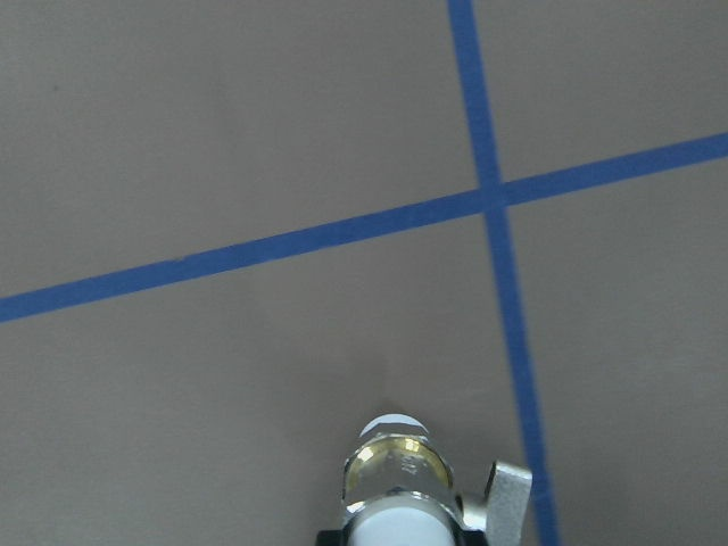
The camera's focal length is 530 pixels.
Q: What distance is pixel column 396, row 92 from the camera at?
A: Approx. 8.6 inches.
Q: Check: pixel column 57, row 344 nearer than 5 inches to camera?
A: No.
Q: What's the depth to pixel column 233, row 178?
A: Approx. 8.8 inches.
